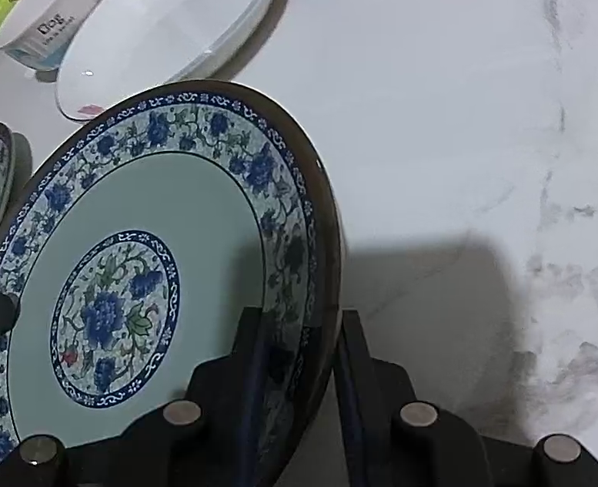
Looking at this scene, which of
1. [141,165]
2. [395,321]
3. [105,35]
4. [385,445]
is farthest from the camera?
[105,35]

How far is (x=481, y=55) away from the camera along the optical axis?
174mm

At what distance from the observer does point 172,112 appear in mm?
190

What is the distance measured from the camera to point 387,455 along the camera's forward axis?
75 millimetres

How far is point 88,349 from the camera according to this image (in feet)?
0.554

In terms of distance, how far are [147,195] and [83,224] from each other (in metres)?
0.040

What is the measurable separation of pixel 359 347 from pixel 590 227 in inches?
3.50

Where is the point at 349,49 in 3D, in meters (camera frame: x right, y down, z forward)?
(0.024, -0.090, 0.206)

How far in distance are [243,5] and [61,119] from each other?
0.519 feet

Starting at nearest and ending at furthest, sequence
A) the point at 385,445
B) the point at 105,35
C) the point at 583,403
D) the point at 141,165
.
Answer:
the point at 385,445 < the point at 583,403 < the point at 141,165 < the point at 105,35

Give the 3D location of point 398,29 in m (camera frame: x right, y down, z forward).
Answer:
(0.046, -0.098, 0.199)

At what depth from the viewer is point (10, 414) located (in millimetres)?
168

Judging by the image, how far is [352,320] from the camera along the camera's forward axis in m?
0.114

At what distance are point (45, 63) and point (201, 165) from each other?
0.234m

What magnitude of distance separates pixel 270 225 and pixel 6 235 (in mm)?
153

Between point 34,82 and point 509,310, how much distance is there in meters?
0.425

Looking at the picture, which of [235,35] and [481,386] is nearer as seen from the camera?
[481,386]

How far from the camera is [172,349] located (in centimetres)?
15.2

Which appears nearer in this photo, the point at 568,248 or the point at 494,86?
the point at 568,248

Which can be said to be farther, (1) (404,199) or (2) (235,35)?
(2) (235,35)

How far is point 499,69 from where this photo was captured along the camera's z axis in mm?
168

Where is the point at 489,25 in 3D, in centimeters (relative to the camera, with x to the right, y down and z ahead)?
(8.4, -9.3, 17.8)

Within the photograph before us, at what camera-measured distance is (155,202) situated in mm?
185
